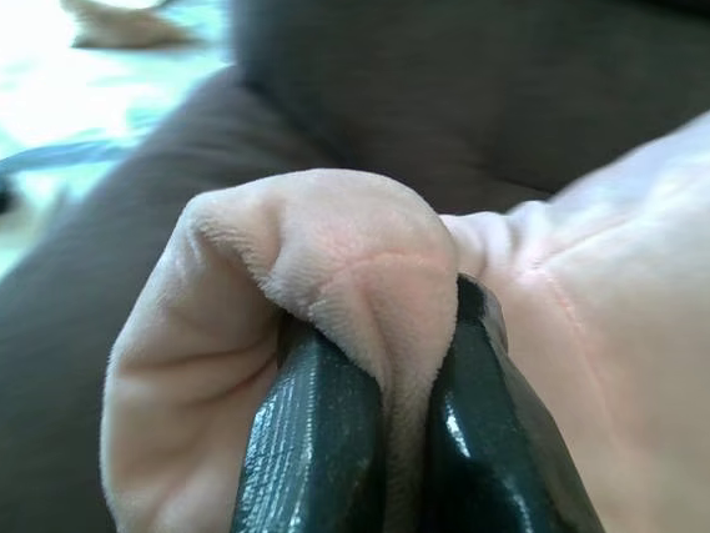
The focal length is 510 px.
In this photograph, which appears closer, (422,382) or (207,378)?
(422,382)

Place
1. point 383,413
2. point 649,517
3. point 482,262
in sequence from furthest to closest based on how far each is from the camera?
1. point 482,262
2. point 649,517
3. point 383,413

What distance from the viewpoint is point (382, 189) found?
8.0 centimetres

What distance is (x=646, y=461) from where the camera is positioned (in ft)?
0.307

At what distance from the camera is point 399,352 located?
6.2cm

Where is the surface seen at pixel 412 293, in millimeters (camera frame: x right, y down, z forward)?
(7, 3, 64)

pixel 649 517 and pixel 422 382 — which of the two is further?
pixel 649 517

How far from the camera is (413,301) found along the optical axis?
0.063 metres

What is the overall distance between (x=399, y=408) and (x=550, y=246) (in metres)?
0.070

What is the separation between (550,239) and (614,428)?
0.044 metres

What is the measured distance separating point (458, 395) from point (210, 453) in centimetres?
6.0

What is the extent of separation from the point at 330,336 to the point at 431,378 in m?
0.014

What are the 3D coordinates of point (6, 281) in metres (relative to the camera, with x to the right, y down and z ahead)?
(-0.228, 0.010, 0.324)

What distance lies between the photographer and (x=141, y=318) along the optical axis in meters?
0.094

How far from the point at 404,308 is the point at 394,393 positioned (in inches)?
0.42

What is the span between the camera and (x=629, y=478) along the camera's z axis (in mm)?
91

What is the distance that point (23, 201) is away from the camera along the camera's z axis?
715mm

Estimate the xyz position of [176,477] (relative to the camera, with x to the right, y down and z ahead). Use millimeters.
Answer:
(-34, 41, 96)

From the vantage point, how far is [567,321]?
104mm

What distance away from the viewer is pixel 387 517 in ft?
0.210

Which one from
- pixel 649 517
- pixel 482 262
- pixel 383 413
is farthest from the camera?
pixel 482 262

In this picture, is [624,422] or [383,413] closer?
[383,413]
